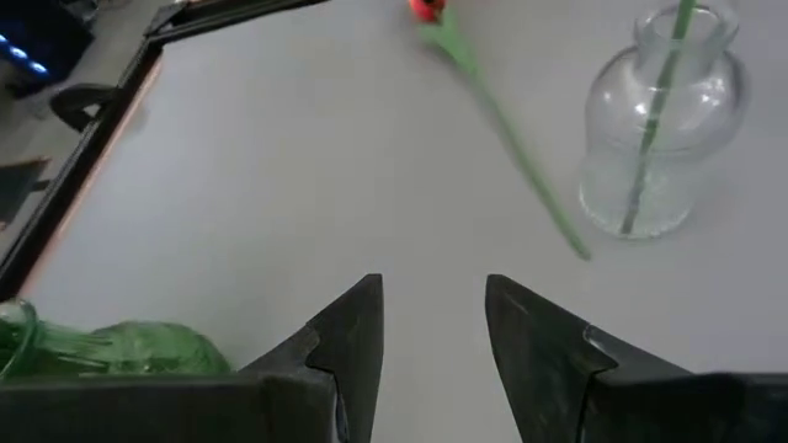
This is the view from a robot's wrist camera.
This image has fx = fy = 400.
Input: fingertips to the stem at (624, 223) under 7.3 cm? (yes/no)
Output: no
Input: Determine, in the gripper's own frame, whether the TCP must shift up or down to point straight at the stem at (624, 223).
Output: down
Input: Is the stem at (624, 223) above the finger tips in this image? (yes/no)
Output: yes
